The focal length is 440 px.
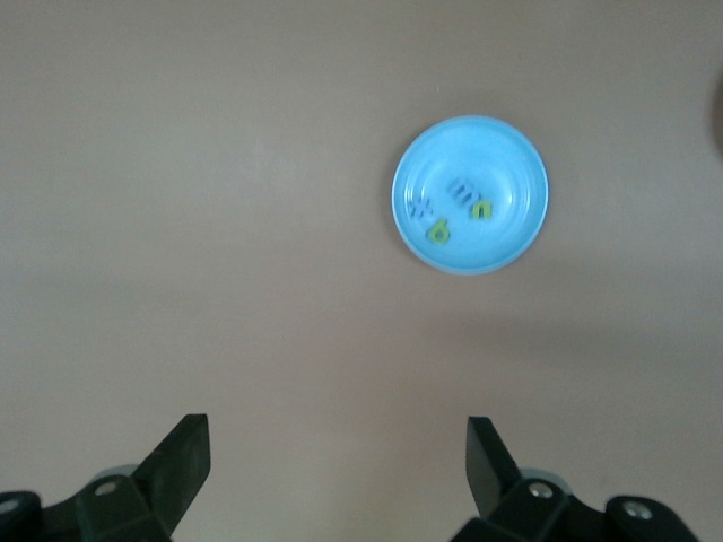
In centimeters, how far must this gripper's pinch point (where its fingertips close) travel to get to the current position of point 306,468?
56.3

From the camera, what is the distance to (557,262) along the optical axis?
59.2 cm

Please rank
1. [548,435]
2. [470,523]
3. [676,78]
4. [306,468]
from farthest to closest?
[306,468] → [548,435] → [676,78] → [470,523]

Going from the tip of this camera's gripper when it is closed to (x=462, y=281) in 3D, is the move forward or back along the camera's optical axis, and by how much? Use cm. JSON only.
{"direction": "forward", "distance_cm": 44.3}

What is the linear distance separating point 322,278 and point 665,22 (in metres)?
0.545

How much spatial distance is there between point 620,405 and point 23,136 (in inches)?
37.19

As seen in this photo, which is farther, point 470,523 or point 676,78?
point 676,78

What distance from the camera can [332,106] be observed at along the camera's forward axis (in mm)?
590

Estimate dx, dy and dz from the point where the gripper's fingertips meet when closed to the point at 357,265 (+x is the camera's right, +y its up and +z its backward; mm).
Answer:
(0, 76, -454)

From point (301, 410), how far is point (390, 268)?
254 millimetres

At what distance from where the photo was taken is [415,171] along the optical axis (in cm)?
58.2

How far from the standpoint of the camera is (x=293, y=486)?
0.677 meters

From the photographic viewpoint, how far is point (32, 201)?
64.9cm

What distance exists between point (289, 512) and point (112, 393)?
335 millimetres

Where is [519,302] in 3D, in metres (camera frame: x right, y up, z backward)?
(0.213, -0.036, -0.604)

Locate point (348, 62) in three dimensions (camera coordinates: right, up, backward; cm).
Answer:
(-2.2, 28.4, -58.0)

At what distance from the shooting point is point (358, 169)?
59.9cm

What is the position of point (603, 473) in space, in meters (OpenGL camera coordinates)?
(0.345, -0.286, -0.628)

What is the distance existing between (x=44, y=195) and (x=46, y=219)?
3.5cm

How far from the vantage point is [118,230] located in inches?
25.32

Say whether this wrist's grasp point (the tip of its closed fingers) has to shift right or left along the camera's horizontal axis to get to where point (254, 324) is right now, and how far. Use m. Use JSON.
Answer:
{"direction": "left", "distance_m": 0.152}

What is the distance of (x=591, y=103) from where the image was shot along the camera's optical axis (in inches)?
22.05

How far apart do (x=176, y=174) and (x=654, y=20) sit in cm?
65.7

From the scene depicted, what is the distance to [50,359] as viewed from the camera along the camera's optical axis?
68.4 centimetres

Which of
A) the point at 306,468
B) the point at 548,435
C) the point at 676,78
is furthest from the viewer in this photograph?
the point at 306,468

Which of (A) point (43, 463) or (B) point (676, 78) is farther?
(A) point (43, 463)
